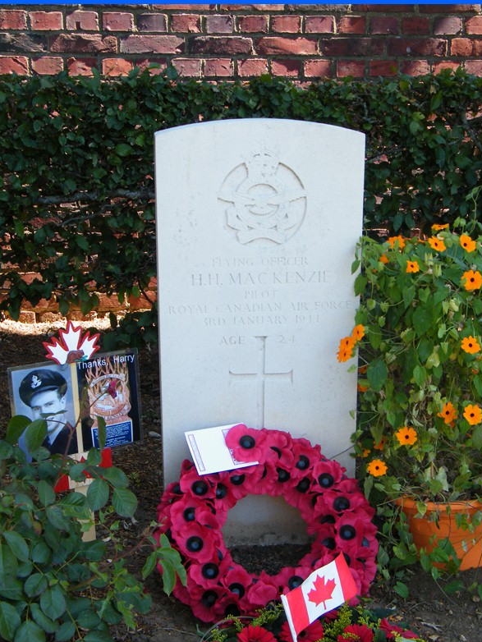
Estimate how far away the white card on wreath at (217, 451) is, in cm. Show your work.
Endpoints: (197, 472), (257, 461)
Actual size ~ 21.6 cm
Size in the image = sqrt((257 - 197)**2 + (472 - 461)**2) = 61 px
Focal length ~ 730 px
Depth = focal length * actual size / size in the image = 730 * 21.6 / 61 = 258.5 cm
